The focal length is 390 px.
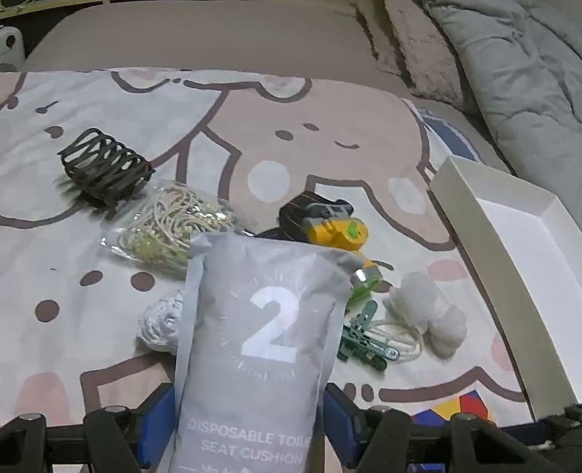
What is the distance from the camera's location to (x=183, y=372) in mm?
135

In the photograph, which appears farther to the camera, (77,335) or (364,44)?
(364,44)

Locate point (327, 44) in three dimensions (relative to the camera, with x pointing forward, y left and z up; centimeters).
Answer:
(80.4, -9.1, 44.0)

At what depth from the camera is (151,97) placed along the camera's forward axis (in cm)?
47.2

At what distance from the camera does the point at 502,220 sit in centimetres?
48.0

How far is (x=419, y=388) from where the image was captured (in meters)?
0.284

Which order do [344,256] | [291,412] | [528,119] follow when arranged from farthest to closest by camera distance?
[528,119] → [344,256] → [291,412]

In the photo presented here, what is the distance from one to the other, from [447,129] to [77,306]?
0.605 m

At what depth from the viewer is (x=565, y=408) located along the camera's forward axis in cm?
21.4

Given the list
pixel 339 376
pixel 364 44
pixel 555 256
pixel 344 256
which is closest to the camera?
pixel 344 256

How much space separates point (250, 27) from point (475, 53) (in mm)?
475

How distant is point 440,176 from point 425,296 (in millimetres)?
186

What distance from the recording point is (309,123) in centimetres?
51.1

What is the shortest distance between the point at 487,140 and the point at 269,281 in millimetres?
725

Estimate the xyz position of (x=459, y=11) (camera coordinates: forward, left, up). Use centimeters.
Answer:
(68.0, -37.0, 49.7)

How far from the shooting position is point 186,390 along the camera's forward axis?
12.7 centimetres

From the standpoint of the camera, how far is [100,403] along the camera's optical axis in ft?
0.690

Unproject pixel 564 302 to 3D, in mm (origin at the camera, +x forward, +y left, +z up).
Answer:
(413, -364, -67)

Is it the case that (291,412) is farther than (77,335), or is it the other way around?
(77,335)

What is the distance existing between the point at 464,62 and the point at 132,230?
73.8cm

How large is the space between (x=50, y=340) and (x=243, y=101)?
15.58 inches

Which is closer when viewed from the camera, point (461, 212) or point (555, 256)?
point (461, 212)

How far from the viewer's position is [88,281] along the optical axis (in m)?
0.274
